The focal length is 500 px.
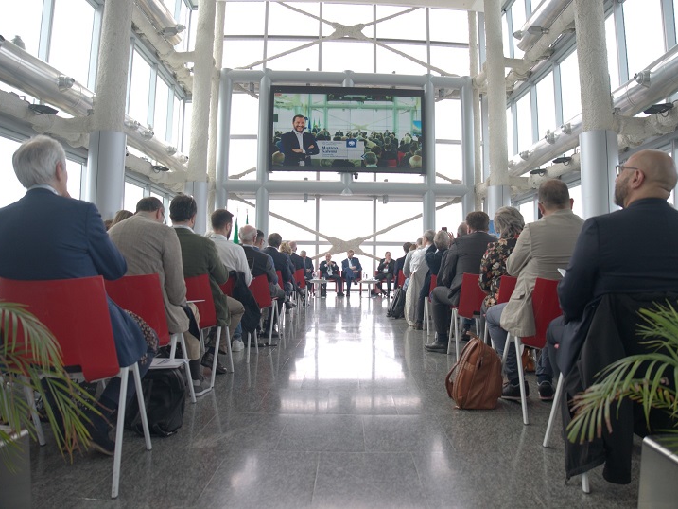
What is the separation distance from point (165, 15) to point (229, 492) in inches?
464

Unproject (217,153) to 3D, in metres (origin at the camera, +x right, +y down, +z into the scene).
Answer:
(-3.27, -2.72, 13.46)

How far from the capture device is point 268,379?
11.8 feet

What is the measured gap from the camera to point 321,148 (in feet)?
43.0

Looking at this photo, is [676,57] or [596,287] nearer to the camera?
[596,287]

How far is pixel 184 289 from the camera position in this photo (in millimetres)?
2815

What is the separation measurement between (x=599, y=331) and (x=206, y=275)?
7.91 ft

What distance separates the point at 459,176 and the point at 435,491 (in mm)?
15031

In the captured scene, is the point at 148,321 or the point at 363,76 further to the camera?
the point at 363,76

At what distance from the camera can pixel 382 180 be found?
15130 millimetres

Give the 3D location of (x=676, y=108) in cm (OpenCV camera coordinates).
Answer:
(508, -220, 735)

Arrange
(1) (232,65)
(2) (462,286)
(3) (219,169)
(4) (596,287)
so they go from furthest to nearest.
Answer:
(1) (232,65)
(3) (219,169)
(2) (462,286)
(4) (596,287)

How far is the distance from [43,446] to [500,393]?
7.63ft

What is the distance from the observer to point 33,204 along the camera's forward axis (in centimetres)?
173

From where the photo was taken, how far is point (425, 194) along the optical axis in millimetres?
13420

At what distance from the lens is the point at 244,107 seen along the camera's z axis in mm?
15585

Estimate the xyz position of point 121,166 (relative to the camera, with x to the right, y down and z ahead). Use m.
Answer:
(-3.52, -1.42, 8.10)

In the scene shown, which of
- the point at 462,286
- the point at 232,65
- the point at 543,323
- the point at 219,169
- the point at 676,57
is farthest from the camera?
the point at 232,65

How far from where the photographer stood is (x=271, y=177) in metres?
14.1

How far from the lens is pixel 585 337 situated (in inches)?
67.9

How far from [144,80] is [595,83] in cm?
1024

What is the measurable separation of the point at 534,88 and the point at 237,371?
42.4 feet

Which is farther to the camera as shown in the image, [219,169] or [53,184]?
[219,169]
